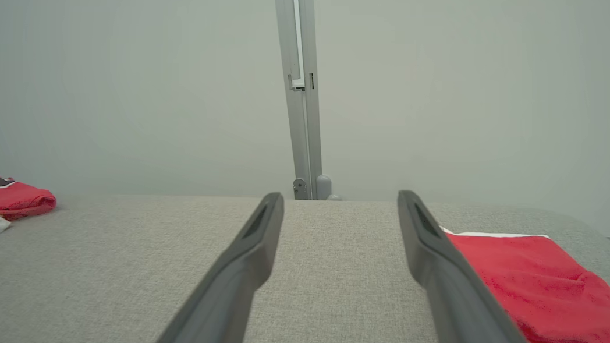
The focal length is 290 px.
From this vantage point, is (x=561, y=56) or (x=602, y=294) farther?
(x=561, y=56)

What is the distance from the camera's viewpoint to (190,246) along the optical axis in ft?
1.152

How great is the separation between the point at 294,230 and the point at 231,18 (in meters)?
0.503

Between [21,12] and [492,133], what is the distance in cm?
115.4

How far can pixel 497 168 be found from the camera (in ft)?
2.200

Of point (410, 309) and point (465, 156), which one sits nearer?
point (410, 309)

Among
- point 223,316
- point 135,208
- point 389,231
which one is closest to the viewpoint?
point 223,316

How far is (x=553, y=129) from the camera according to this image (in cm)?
60.6

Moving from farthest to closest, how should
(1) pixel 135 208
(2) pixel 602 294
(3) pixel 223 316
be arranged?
(1) pixel 135 208 → (2) pixel 602 294 → (3) pixel 223 316

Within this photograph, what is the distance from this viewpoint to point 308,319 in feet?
0.816

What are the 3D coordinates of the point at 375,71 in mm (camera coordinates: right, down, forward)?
(156, -222, 630)

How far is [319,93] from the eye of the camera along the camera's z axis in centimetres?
67.5

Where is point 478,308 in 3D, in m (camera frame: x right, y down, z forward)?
(0.039, 0.031, 0.060)

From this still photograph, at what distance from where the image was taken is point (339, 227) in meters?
0.369

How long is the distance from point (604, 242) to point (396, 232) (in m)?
0.280

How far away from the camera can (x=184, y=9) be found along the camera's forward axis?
0.636 m

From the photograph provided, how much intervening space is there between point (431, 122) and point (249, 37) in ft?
1.484

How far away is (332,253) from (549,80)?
625 mm

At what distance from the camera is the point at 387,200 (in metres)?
0.763

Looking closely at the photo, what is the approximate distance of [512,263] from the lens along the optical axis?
24.4 centimetres

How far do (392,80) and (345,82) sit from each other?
4.16 inches

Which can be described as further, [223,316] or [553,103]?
[553,103]

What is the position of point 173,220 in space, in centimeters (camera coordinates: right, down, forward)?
(-18.3, 6.9, 41.3)
